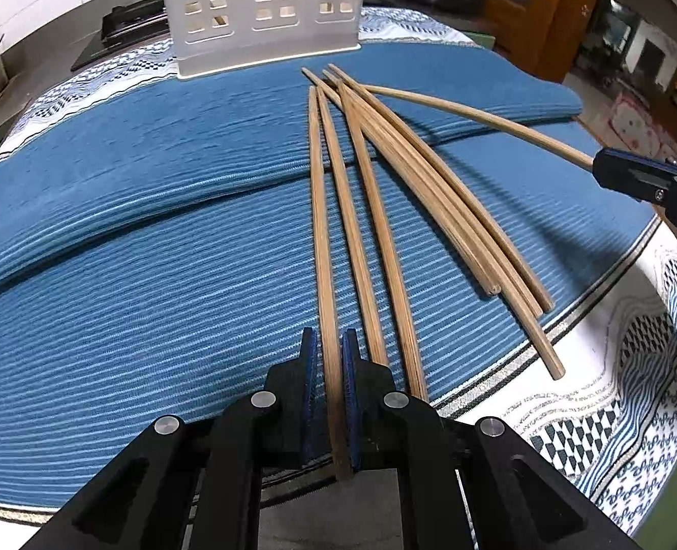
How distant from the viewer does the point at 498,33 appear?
63.8 cm

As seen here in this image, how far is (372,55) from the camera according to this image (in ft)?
0.868

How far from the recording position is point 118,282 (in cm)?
13.2

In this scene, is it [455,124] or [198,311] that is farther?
[455,124]

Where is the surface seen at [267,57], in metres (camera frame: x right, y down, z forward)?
(-0.066, -0.204, 0.238)

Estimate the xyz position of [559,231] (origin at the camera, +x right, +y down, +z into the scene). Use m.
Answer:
(0.151, -0.027, 0.173)

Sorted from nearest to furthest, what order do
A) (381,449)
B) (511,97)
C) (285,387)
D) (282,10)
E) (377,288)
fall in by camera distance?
(381,449)
(285,387)
(377,288)
(282,10)
(511,97)

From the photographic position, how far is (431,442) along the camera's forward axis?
6.3cm

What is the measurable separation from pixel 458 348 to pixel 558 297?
0.077m

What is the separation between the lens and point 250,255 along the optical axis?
14.6cm

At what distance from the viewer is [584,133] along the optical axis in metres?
0.259

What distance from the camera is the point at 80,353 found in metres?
0.111

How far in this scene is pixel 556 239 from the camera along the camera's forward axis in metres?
0.169

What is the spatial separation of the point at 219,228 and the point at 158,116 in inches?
5.21

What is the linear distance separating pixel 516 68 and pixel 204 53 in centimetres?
38.4

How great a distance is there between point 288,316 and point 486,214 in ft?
0.389

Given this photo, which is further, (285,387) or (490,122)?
(490,122)

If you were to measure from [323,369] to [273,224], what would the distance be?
7.7 centimetres

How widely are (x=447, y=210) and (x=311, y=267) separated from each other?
7.8cm

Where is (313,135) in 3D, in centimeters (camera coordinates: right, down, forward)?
(-1.5, -8.5, 17.8)

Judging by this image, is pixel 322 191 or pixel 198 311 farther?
pixel 322 191

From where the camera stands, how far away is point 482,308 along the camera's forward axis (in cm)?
14.1

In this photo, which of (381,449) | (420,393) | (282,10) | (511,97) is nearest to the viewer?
(381,449)
